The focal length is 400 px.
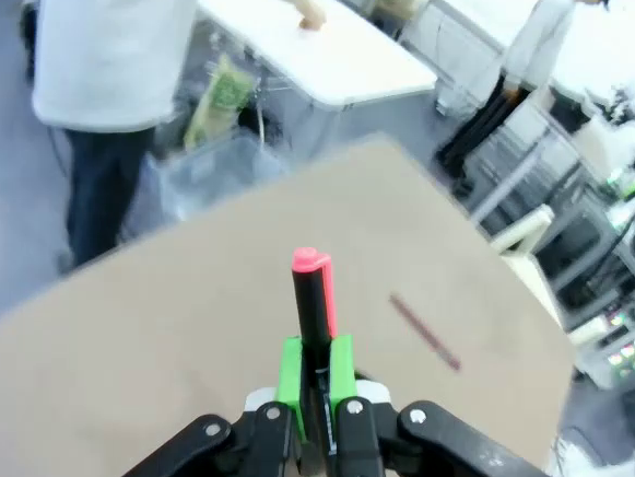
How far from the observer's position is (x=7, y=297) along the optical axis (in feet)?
3.62

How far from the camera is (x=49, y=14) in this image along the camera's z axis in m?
0.50

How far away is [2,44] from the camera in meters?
1.75

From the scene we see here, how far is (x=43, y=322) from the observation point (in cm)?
32.2

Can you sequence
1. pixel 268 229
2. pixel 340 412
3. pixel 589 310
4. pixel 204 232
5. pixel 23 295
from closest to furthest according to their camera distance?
pixel 340 412
pixel 204 232
pixel 268 229
pixel 23 295
pixel 589 310

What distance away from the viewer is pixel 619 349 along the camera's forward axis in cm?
199.0

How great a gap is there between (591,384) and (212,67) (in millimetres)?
3286

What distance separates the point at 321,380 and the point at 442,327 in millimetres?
447

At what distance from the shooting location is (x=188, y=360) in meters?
0.37

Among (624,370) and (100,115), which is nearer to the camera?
(100,115)

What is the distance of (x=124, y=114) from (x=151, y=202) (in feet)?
2.97

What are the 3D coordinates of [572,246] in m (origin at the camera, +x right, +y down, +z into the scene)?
(1.733, 0.039, 2.318)

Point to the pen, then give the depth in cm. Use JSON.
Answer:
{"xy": [314, 298], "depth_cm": 13.7}

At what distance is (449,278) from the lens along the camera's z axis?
0.61m

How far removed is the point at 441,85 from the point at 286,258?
3.71 metres

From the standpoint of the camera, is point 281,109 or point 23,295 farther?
point 281,109

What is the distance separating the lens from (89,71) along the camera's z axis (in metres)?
0.59

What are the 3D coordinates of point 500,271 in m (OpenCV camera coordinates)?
(0.343, 0.060, 0.690)
